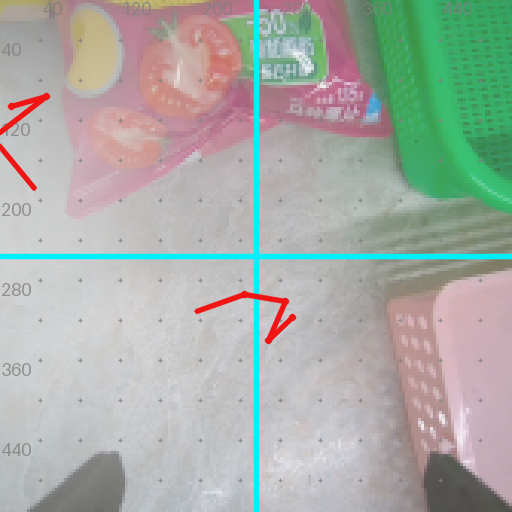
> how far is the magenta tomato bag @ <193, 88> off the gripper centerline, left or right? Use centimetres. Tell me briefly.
Estimate: 4.3 cm to the left.
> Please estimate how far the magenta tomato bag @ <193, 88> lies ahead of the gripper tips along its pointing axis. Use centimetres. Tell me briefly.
Roughly 13.1 cm ahead of the tips.
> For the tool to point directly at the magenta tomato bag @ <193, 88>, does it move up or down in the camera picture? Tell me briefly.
Needs to go up.
